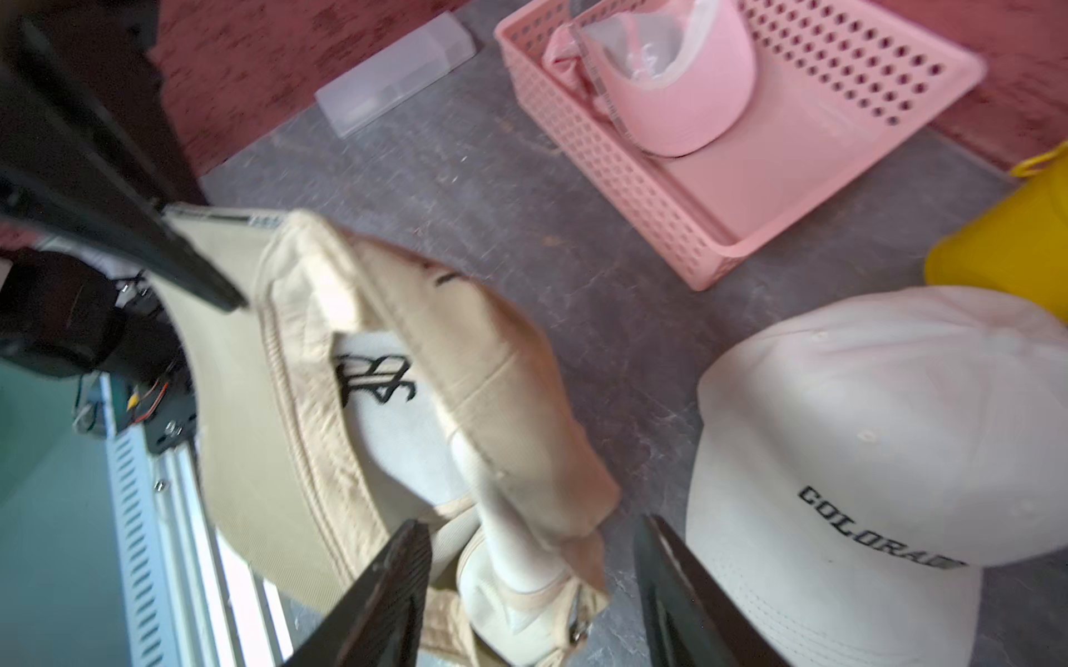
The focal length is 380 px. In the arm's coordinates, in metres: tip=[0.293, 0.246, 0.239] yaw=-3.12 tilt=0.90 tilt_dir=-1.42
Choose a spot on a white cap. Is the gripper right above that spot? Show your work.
White cap: at (866, 415)
Where the gripper would land: (543, 533)
Offset right in the picture: about 0.161 m
Offset up in the picture: about 0.051 m
Picture right, in the arm's axes = (cos(yaw), sin(yaw)) = (cos(-3.12), sin(-3.12)) = (-1.000, -0.022)
Picture up, in the arm's axes = (-sin(yaw), cos(yaw)) = (0.022, -1.000)
Move = offset right * picture right + offset up * picture up = 0.161 * (-1.000, -0.022) + 0.051 * (0.022, -1.000) = (-0.160, -0.055) m
Target = tip + move = (0.293, 0.246) + (-0.160, -0.055) = (0.133, 0.191) m
Length of the move = sqrt((-0.160)^2 + (-0.055)^2) = 0.169 m
Lined up (within 0.02 m)? 0.169 >= 0.02, so no
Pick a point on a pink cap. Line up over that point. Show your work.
Pink cap: at (682, 87)
Where the gripper would land: (543, 533)
Offset right in the picture: about 0.133 m
Offset up in the picture: about 0.389 m
Picture right, in the arm's axes = (cos(yaw), sin(yaw)) = (cos(-3.12), sin(-3.12)) = (-1.000, -0.022)
Picture up, in the arm's axes = (-sin(yaw), cos(yaw)) = (0.022, -1.000)
Move = offset right * picture right + offset up * picture up = 0.133 * (-1.000, -0.022) + 0.389 * (0.022, -1.000) = (-0.124, -0.392) m
Target = tip + move = (0.293, 0.246) + (-0.124, -0.392) = (0.169, -0.146) m
Length of the move = sqrt((-0.124)^2 + (-0.392)^2) = 0.411 m
Lined up already (within 0.02 m)? 0.411 >= 0.02, so no
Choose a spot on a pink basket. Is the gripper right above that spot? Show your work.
Pink basket: at (635, 173)
Where the gripper would land: (543, 533)
Offset right in the picture: about 0.065 m
Offset up in the picture: about 0.244 m
Picture right, in the arm's axes = (cos(yaw), sin(yaw)) = (cos(-3.12), sin(-3.12)) = (-1.000, -0.022)
Picture up, in the arm's axes = (-sin(yaw), cos(yaw)) = (0.022, -1.000)
Move = offset right * picture right + offset up * picture up = 0.065 * (-1.000, -0.022) + 0.244 * (0.022, -1.000) = (-0.060, -0.245) m
Target = tip + move = (0.293, 0.246) + (-0.060, -0.245) = (0.233, 0.001) m
Length of the move = sqrt((-0.060)^2 + (-0.245)^2) = 0.252 m
Lined up (within 0.02 m)? 0.252 >= 0.02, so no
